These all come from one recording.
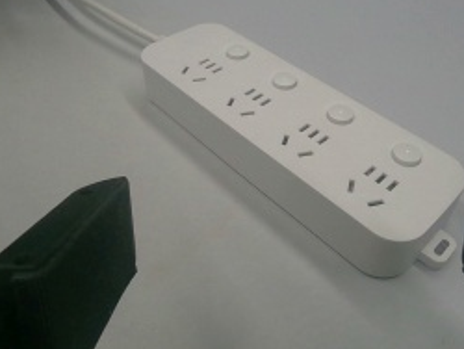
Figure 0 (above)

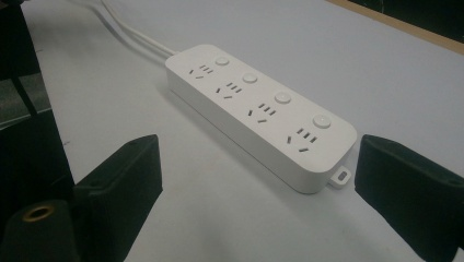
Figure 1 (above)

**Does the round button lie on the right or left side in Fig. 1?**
right

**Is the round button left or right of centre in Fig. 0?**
right

